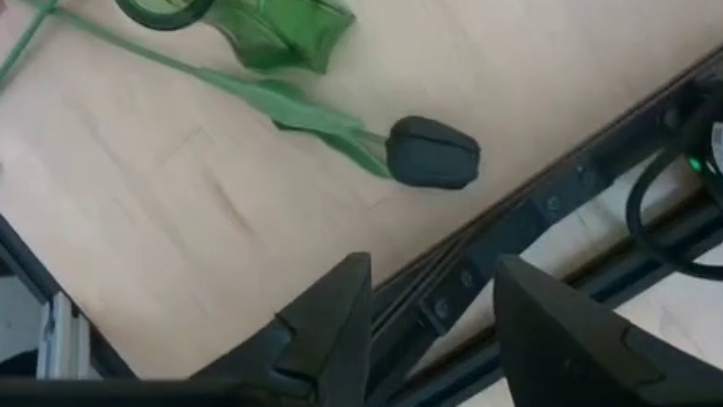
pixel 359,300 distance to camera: 83 millimeters.
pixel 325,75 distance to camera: 276 millimeters.
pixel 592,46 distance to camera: 250 millimeters.
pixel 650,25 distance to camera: 243 millimeters.
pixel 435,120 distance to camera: 265 millimeters.
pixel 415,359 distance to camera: 229 millimeters.
